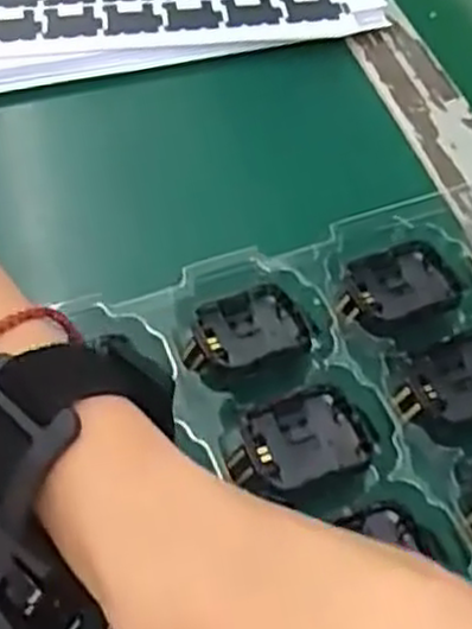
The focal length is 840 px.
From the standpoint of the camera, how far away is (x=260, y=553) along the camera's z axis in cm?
17.8

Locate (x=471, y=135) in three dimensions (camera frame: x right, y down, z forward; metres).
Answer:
(0.116, -0.089, 0.421)

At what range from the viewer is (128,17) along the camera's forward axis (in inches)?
17.68

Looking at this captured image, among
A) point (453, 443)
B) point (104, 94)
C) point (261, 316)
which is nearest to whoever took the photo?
point (453, 443)

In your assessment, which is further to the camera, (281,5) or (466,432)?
(281,5)

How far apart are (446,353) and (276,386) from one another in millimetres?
67

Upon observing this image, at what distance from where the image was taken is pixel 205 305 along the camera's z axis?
328mm

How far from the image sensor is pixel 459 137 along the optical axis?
0.42m

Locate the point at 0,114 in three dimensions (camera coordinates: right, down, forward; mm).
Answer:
(-121, -102, 417)

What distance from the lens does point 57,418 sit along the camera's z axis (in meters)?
0.20

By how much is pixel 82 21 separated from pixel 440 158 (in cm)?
20.2

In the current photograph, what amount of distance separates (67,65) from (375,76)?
0.530ft

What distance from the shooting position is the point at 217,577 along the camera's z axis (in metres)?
0.17

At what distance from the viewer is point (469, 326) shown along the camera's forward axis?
331 millimetres

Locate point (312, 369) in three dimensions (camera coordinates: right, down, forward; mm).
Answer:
(27, 19, 316)

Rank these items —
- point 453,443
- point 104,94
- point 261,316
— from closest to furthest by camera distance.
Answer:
point 453,443
point 261,316
point 104,94

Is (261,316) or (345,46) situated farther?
(345,46)

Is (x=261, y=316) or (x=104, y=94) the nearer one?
(x=261, y=316)

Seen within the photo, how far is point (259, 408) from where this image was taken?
30.8cm

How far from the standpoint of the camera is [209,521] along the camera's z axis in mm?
180

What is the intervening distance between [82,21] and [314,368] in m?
0.24

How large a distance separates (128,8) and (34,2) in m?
0.05
